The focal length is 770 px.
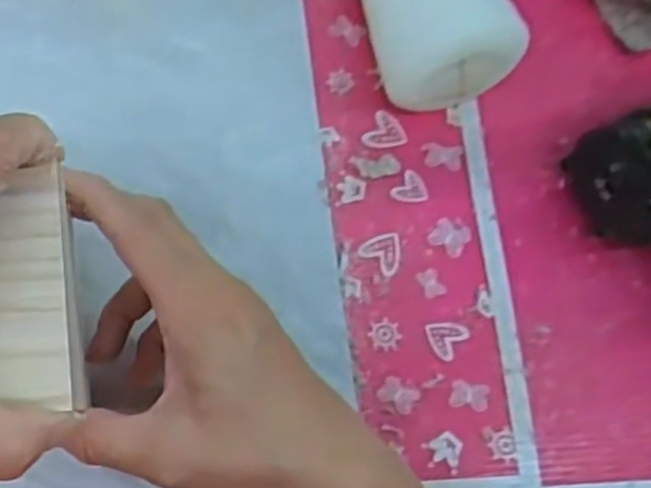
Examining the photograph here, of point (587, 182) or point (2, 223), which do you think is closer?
point (2, 223)

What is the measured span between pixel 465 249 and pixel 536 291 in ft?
0.129

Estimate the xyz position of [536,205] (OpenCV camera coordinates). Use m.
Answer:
(0.102, -0.019, 0.455)

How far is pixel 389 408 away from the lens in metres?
0.406

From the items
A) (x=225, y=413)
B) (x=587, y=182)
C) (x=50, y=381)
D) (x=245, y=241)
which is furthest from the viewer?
(x=587, y=182)

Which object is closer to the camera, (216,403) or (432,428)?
(216,403)

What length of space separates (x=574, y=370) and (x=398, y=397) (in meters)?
0.085

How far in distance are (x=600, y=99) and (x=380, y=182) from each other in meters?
0.129

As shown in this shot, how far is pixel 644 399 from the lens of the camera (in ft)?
1.440

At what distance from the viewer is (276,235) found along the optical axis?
401mm

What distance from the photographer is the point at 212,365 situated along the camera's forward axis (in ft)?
0.924

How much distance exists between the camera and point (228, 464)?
278mm

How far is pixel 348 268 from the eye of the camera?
0.418m

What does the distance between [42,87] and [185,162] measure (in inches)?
3.44

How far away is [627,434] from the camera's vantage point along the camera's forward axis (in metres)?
0.432

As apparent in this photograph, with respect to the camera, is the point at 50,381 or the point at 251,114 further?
the point at 251,114

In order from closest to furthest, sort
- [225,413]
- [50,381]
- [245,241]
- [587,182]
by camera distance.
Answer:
[50,381]
[225,413]
[245,241]
[587,182]

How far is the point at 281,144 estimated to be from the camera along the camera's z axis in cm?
41.4

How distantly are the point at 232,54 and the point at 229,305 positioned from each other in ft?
0.565

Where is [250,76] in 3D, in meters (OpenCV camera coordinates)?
(-0.042, -0.087, 0.416)

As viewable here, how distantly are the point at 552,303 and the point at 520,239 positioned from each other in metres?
0.036

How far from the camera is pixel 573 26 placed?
48.6 cm

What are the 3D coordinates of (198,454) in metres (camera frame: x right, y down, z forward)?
(-0.046, 0.077, 0.278)
